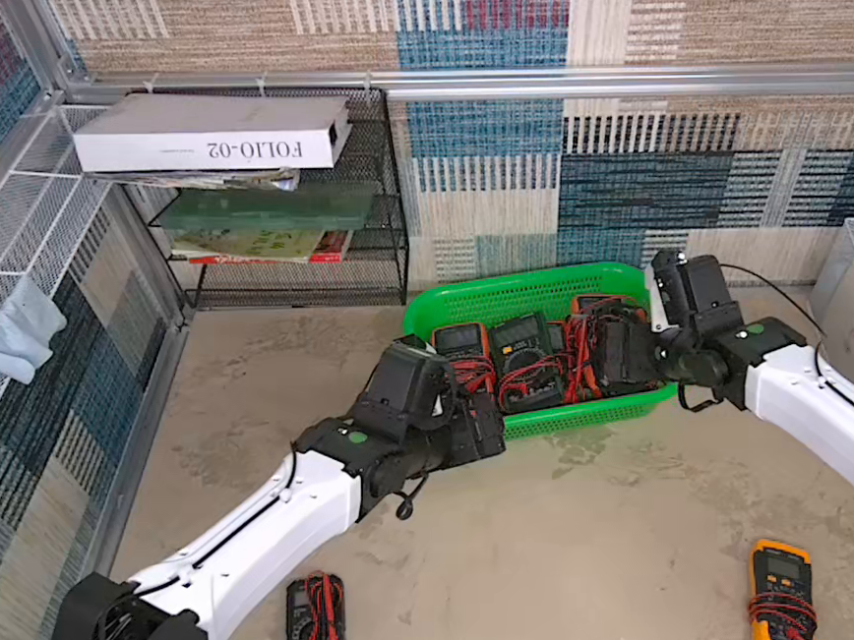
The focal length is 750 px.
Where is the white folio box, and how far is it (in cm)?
(220, 132), 82.2 cm
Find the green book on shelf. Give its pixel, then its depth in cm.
(238, 206), 101.0 cm
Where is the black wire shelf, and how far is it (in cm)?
(335, 234), 106.6 cm
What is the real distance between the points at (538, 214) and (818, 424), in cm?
66.2
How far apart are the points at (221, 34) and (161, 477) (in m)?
0.584
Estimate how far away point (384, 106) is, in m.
0.958
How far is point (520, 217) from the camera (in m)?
1.161
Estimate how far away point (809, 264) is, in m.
1.243
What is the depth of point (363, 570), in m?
0.940
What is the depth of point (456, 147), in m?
1.060
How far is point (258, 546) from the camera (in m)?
0.507
